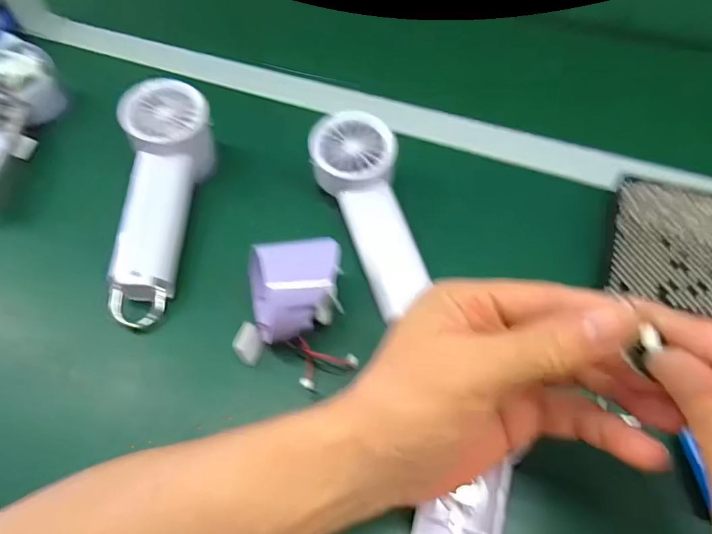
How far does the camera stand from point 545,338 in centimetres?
17.8

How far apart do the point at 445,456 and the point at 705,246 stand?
0.263m

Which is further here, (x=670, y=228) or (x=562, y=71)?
(x=562, y=71)

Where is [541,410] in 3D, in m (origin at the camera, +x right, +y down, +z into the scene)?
(0.087, 0.067, 0.226)

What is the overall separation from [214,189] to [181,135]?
0.217 ft

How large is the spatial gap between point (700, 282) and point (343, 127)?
275 mm

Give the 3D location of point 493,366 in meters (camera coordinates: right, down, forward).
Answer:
(0.051, 0.037, 0.179)

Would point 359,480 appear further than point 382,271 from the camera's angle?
No

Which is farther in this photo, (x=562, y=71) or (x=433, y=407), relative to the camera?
(x=562, y=71)

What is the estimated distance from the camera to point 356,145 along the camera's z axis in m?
0.368

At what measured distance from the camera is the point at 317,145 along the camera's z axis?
0.367 m

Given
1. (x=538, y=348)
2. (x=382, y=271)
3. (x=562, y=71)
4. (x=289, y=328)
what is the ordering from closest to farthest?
1. (x=538, y=348)
2. (x=289, y=328)
3. (x=382, y=271)
4. (x=562, y=71)

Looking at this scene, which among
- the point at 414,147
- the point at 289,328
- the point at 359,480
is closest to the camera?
the point at 359,480

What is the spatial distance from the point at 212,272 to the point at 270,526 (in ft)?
0.911

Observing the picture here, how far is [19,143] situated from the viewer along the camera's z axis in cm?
43.4

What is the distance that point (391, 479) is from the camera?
0.674 ft

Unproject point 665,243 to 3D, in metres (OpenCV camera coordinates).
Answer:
(0.221, -0.017, 0.343)

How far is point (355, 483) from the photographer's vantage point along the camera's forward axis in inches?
7.90

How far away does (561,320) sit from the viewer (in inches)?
7.15

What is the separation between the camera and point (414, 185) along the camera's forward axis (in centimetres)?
41.1

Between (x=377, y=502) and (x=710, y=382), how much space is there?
0.139 meters

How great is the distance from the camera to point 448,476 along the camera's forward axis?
0.713 feet

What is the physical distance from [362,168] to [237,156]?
0.145m
